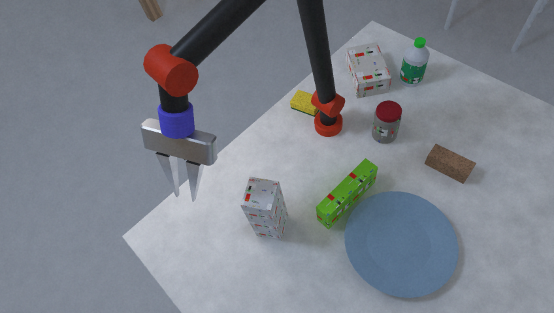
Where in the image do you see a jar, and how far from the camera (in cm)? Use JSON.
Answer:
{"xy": [386, 122], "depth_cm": 94.6}

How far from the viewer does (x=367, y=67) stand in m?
1.104

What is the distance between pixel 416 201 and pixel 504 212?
0.687 ft

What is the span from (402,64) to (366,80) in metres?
0.122

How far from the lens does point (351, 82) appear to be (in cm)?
116.3

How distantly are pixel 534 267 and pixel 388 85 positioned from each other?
1.953 feet

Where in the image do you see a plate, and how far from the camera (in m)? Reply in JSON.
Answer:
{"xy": [401, 244], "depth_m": 0.876}

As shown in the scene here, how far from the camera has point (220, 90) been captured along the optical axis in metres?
2.133

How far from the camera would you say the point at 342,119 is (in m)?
1.058

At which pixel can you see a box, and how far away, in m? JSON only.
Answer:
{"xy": [449, 163], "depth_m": 0.923}

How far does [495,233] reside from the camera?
864mm

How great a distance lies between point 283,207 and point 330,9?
188.1 centimetres

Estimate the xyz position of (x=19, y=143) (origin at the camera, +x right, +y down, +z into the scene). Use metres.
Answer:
(-1.506, -0.075, 2.124)

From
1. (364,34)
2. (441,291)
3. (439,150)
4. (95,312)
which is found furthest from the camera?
(95,312)

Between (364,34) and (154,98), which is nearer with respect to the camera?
(364,34)

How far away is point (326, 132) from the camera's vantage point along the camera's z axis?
41.28 inches

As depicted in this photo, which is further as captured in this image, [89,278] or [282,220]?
[89,278]

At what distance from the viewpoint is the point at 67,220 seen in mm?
1809

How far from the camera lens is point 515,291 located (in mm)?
794

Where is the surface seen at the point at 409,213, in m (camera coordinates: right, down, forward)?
(0.332, 0.144, 0.911)
